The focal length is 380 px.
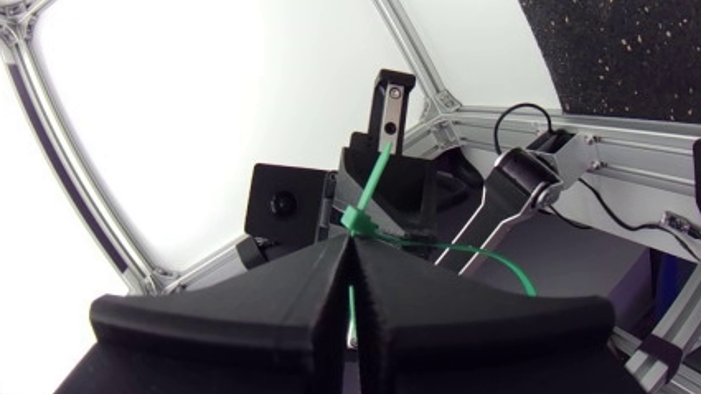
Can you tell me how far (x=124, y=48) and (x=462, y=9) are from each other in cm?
66.1

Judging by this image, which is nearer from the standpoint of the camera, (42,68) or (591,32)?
(591,32)

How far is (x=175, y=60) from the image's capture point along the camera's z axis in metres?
0.662

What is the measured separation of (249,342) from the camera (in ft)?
0.132

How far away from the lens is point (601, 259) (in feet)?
4.620

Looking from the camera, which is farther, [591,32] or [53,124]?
[53,124]

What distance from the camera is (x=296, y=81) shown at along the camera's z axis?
2.414 ft

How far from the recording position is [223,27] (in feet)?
2.196

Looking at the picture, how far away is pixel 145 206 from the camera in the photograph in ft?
2.353

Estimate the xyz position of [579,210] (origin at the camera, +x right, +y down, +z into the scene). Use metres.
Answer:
(0.402, 0.036, 0.575)

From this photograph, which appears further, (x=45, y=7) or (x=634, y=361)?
(x=45, y=7)

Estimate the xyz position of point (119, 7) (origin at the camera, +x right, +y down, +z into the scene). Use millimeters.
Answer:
(-488, -375, 598)

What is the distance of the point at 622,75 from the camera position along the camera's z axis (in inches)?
12.86

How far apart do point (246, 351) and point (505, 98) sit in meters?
0.657

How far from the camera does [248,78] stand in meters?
0.710

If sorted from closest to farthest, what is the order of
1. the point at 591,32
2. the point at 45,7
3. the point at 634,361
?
1. the point at 634,361
2. the point at 591,32
3. the point at 45,7

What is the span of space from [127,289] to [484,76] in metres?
0.831

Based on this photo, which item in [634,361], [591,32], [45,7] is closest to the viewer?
[634,361]

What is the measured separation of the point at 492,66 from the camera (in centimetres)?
57.5

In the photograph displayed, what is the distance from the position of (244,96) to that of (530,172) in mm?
554

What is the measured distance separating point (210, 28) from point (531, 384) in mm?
782

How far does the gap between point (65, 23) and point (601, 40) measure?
95.6 centimetres

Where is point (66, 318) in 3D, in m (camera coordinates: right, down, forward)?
(-0.662, 0.318, 0.667)
